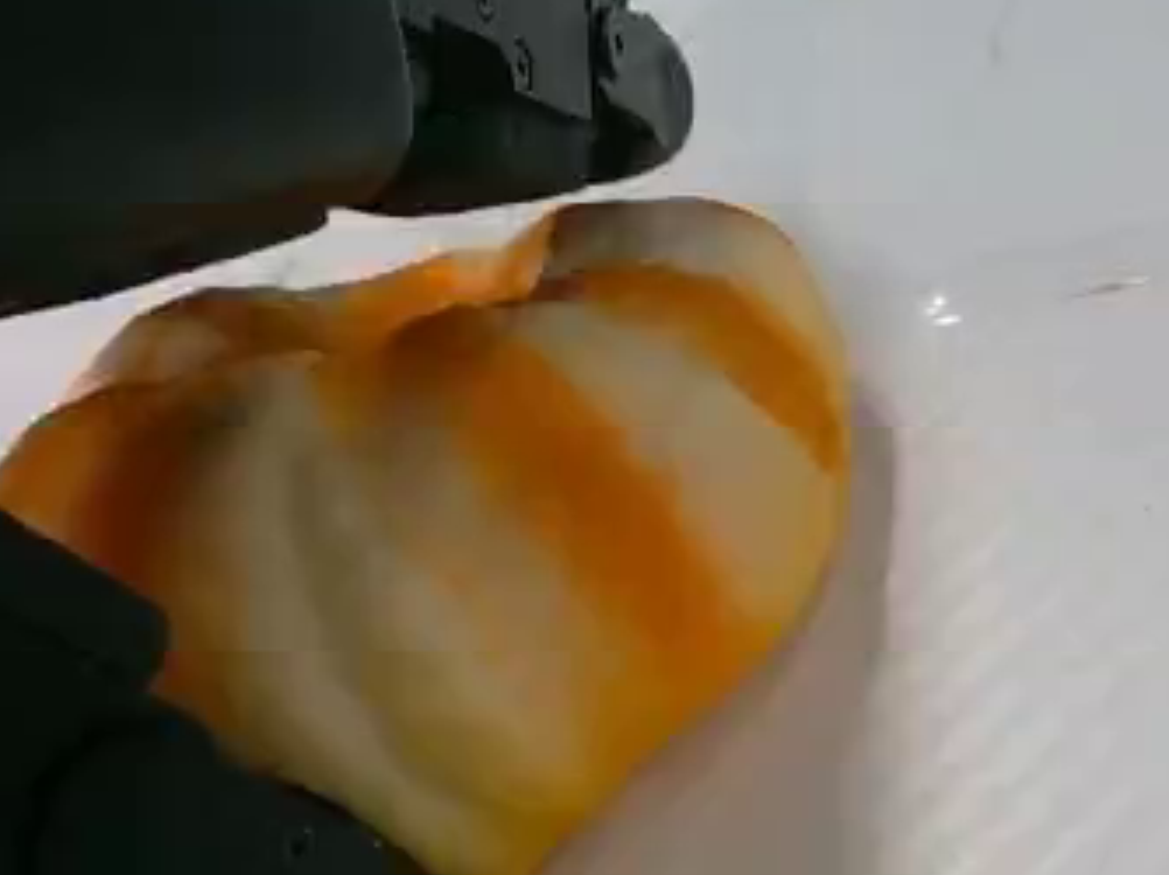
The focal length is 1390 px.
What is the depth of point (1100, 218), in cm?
17.4
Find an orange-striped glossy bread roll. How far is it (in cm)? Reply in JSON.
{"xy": [467, 519], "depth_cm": 12.9}
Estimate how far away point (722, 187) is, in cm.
21.6
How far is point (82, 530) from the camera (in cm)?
13.0
